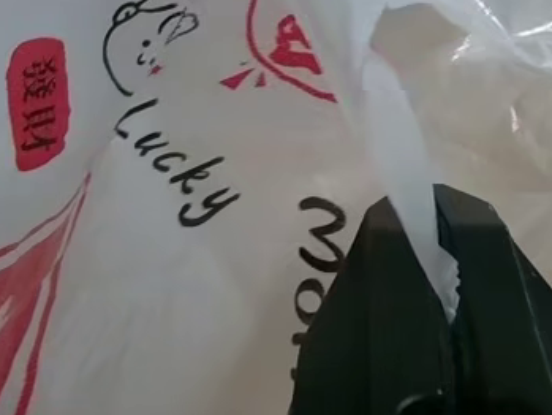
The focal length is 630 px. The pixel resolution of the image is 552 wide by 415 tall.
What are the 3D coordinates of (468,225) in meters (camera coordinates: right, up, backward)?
(0.022, -0.002, -0.071)

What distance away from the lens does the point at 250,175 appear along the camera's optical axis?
117 millimetres

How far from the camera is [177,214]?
122 millimetres

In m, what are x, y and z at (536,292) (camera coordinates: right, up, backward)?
(0.028, -0.009, -0.065)

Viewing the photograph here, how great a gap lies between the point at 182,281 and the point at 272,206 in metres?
0.02

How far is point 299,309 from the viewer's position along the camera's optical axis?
10.4 cm

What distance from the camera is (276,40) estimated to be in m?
0.12

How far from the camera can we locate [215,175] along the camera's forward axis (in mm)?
121

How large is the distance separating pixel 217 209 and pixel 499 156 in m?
0.06

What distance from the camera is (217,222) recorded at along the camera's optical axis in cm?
11.7

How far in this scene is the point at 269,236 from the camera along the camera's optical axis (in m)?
0.11

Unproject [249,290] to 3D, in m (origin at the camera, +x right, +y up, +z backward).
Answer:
(-0.004, -0.014, -0.110)

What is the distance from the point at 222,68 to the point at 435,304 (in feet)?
0.25

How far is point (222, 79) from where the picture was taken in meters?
0.13

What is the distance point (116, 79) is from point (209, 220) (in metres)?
0.04

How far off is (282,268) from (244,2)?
0.180 feet

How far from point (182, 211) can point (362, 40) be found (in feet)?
0.17

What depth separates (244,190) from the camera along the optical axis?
0.12 meters
